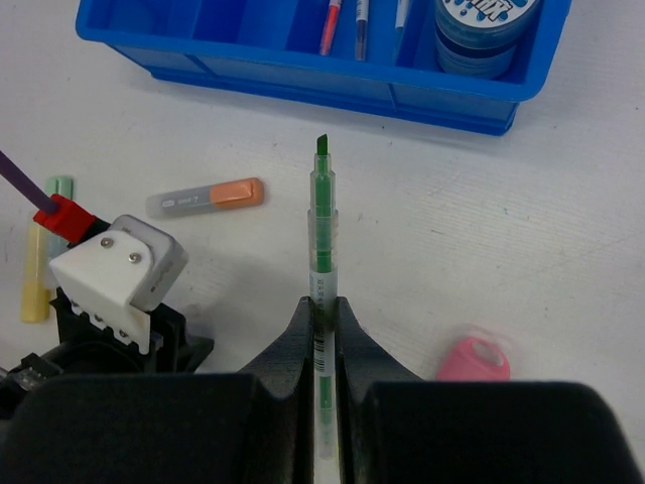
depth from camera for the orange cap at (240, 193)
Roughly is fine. Approx. 341 millimeters
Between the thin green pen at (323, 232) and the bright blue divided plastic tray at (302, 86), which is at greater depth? The bright blue divided plastic tray
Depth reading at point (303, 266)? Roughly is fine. Approx. 341 millimeters
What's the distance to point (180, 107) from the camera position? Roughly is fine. Approx. 381 millimeters
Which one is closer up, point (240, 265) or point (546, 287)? Point (546, 287)
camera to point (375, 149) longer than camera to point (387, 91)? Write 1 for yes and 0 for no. 1
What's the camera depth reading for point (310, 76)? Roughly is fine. Approx. 287 millimeters
